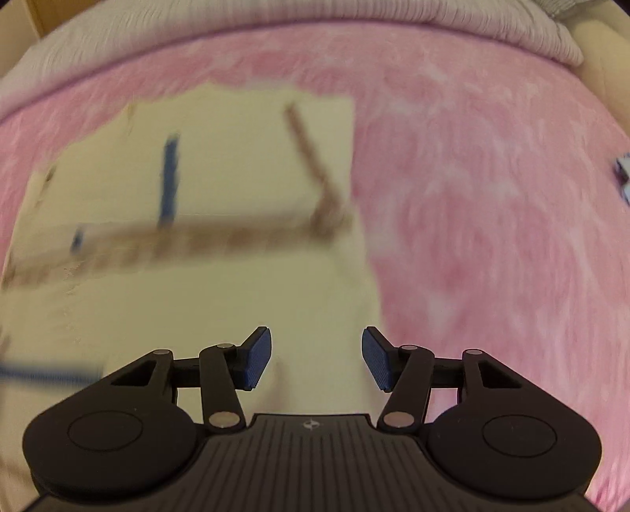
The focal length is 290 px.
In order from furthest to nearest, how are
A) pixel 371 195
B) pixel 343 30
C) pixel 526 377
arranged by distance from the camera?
1. pixel 343 30
2. pixel 371 195
3. pixel 526 377

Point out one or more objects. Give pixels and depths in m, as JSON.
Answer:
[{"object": "grey ribbed bedspread", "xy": [275, 19], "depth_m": 0.464}]

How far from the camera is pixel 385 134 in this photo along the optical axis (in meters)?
0.30

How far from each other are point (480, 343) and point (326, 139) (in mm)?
244

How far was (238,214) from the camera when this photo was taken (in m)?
0.24

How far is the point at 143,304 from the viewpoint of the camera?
202 millimetres

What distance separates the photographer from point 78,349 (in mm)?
180

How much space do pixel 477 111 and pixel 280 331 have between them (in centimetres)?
40.3

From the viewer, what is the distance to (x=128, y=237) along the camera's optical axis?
9.10 inches

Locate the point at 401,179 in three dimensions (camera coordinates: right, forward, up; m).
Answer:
(0.088, 0.275, 0.088)

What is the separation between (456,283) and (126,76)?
673mm

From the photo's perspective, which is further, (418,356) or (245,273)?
(245,273)

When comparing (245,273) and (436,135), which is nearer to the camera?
(245,273)

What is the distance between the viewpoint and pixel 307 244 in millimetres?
228

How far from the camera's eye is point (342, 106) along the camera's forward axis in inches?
12.78

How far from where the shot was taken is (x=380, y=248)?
238mm

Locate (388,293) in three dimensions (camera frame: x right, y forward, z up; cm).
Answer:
(5.7, 21.9, -1.9)

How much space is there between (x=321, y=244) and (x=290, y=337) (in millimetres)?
76
